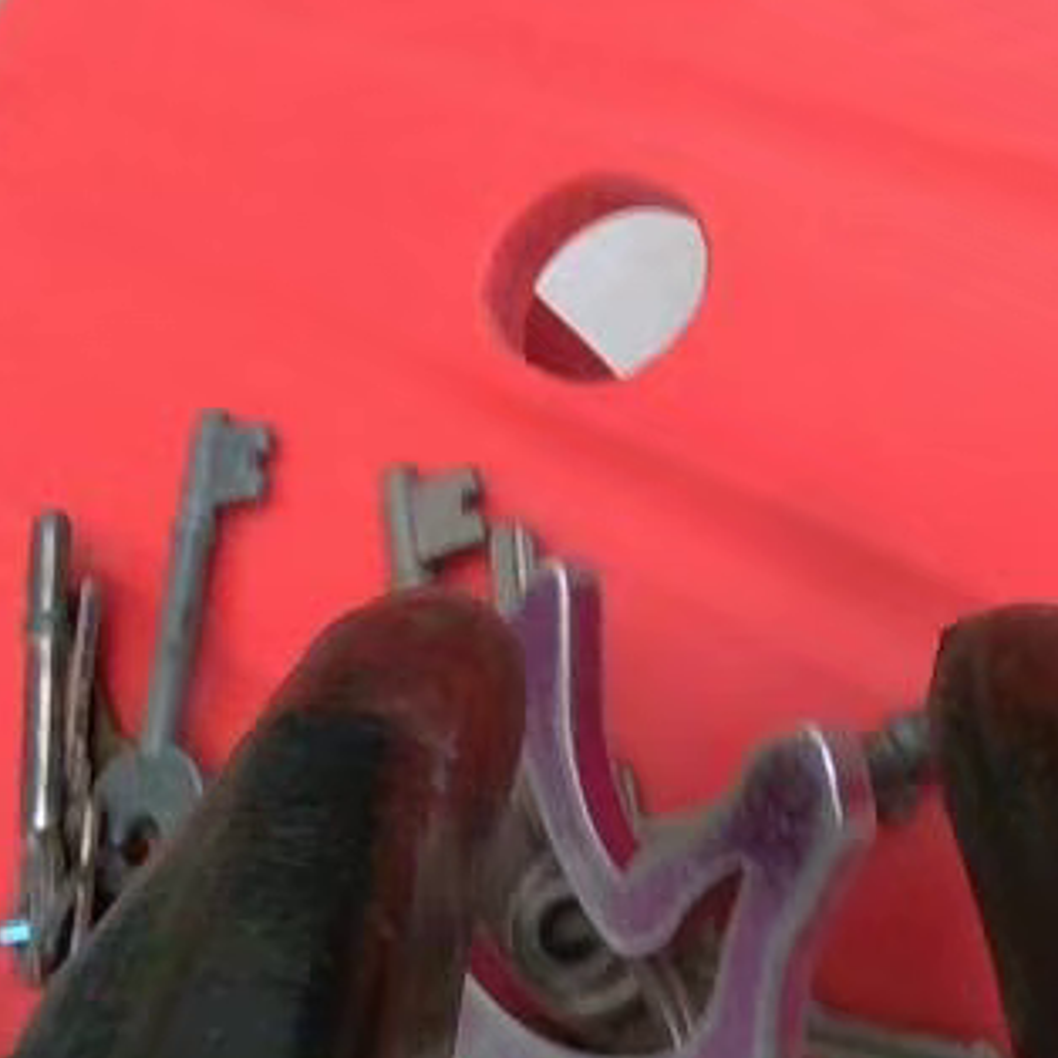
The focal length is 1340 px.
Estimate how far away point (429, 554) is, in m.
0.157
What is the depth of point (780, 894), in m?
0.112
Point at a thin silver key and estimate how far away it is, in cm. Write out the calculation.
Pixel: (153, 786)
Edge pixels: (131, 852), (248, 423)
Size in the image = sqrt((248 - 131)^2 + (852 - 423)^2) = 445 px
Physical size: about 5.6 cm
Depth = focal length * physical size / size in the image = 1340 * 5.6 / 445 = 16.9 cm
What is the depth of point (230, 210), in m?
0.201
